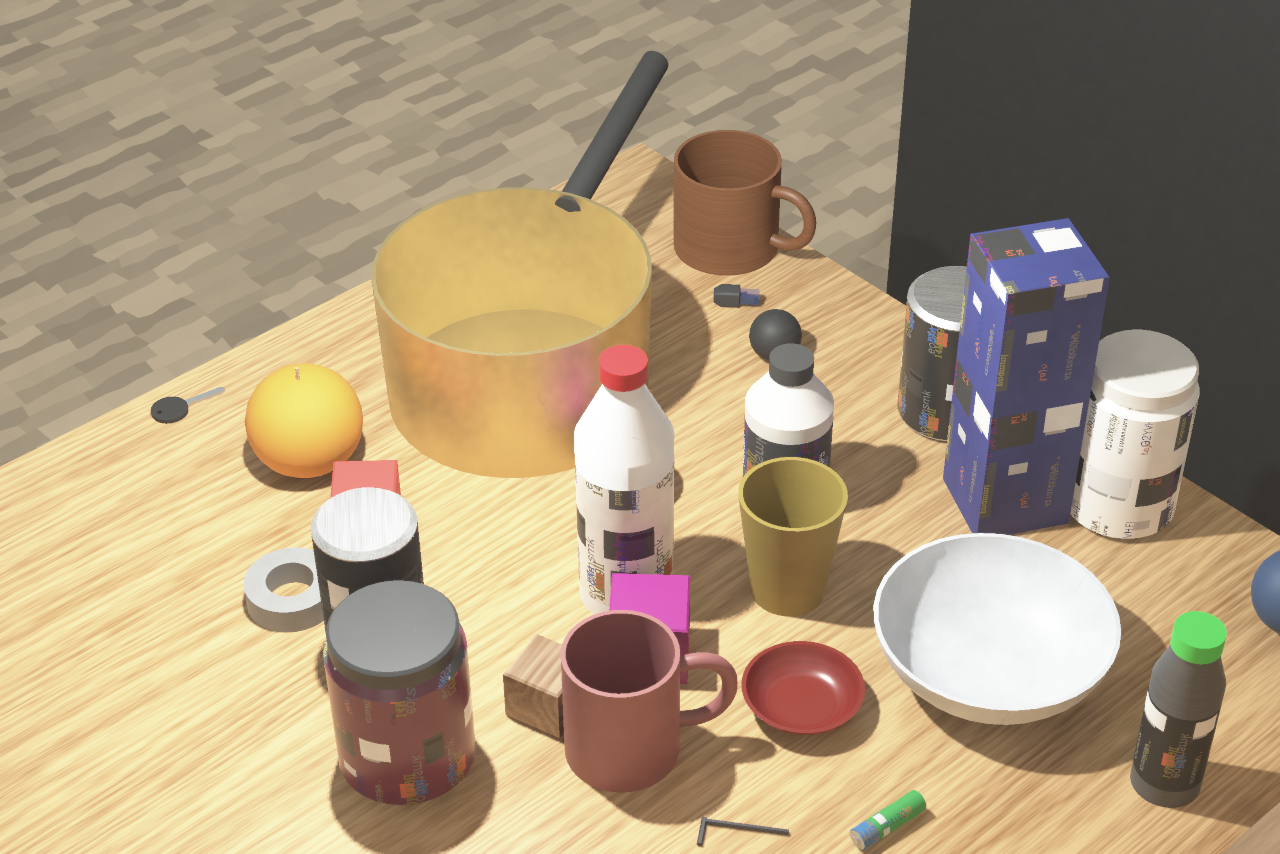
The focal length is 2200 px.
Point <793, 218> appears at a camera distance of 9.7 feet.
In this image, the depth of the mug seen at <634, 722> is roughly 4.3 feet.
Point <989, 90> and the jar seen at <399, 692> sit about 3.3 feet from each other.
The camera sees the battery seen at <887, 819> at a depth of 4.3 feet.
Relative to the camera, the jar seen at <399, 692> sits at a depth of 4.2 feet.
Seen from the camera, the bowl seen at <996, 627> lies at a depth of 4.8 feet.
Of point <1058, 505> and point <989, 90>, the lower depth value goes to point <1058, 505>.
